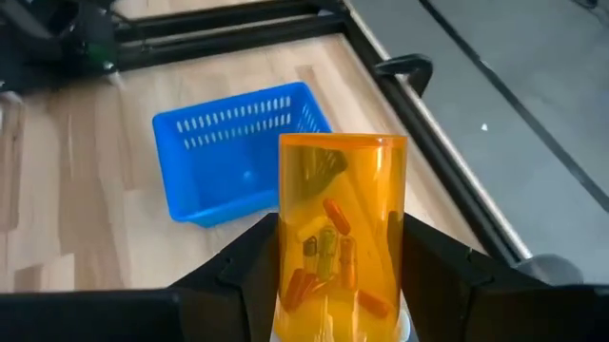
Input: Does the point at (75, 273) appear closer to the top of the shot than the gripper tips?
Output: no
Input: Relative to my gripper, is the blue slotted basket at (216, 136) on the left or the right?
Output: left
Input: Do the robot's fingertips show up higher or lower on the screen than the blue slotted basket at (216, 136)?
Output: lower
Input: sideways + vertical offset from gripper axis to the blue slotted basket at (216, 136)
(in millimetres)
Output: left 111 mm, down 23 mm
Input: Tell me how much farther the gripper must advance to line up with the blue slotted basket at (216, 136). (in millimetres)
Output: 225 mm
